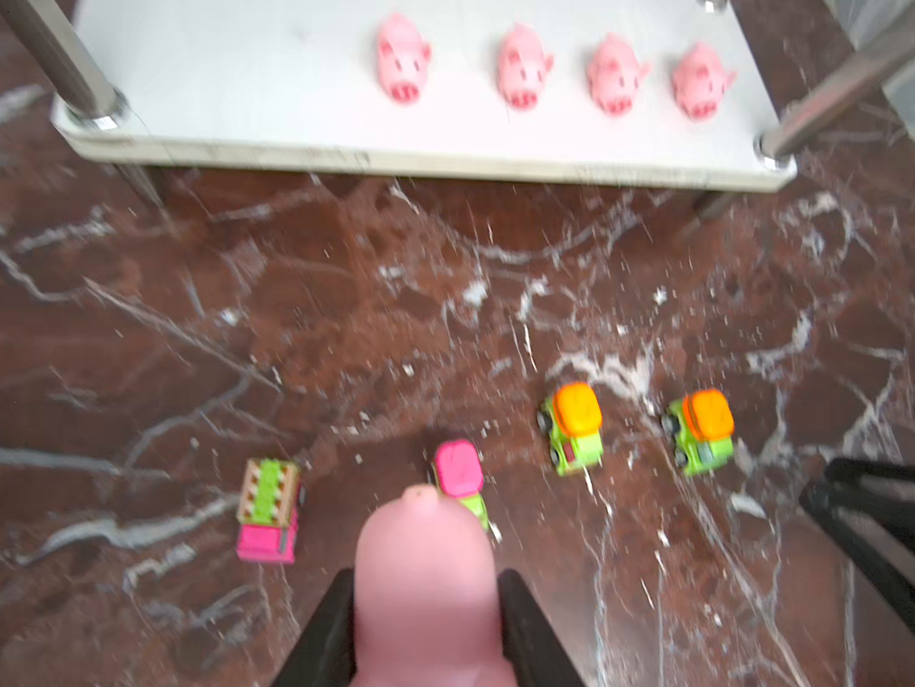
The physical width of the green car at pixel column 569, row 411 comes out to 36 mm.
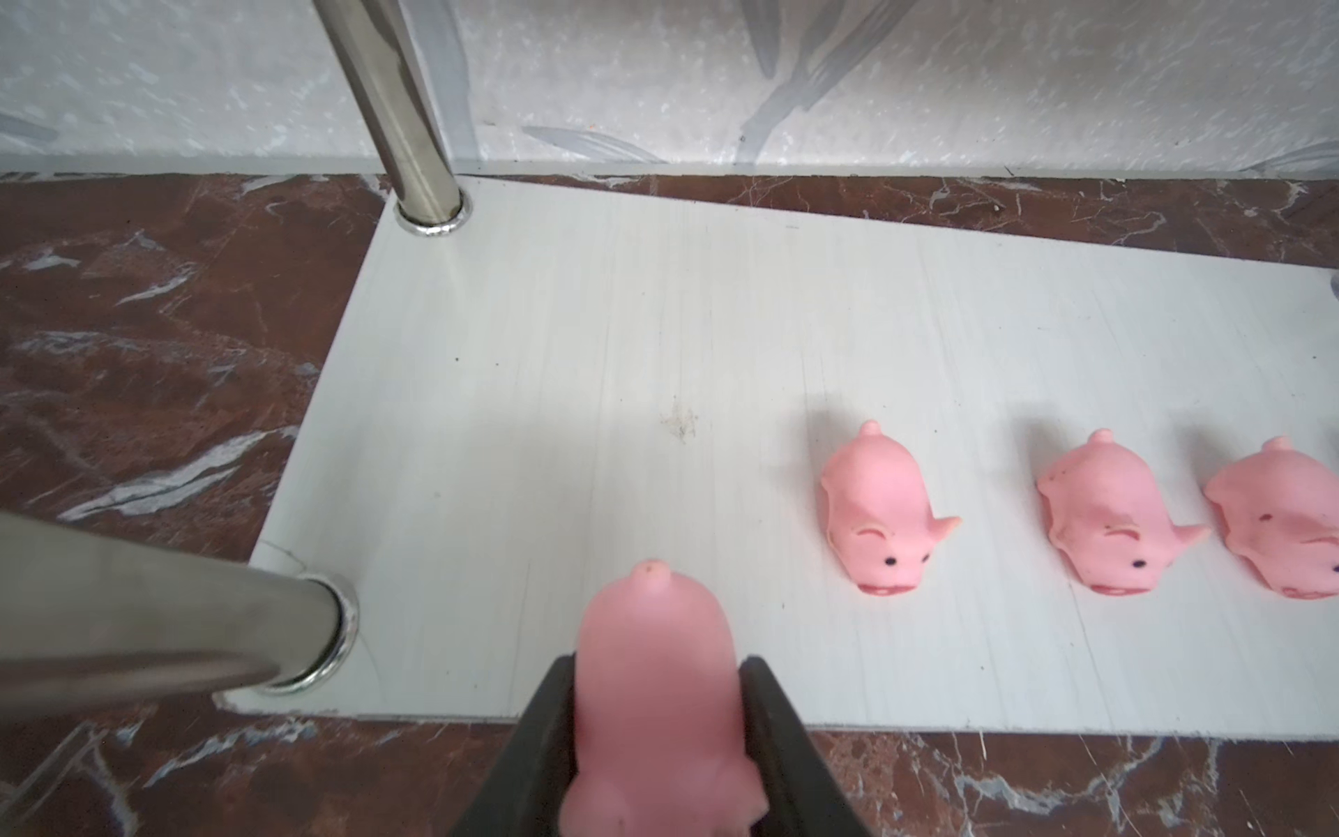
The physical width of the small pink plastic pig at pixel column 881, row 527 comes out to 34 mm.
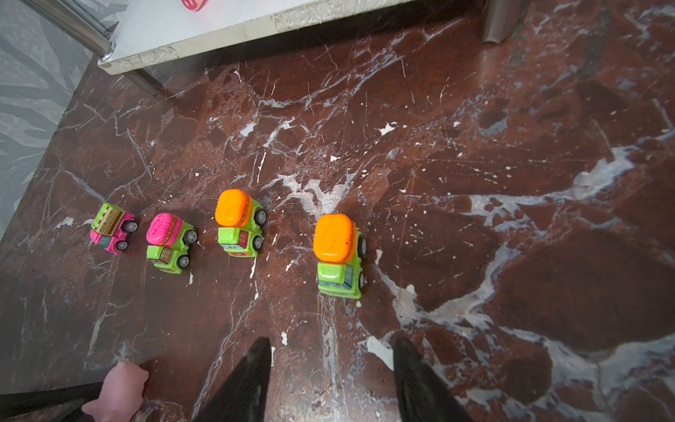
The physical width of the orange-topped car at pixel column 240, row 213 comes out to 37 mm.
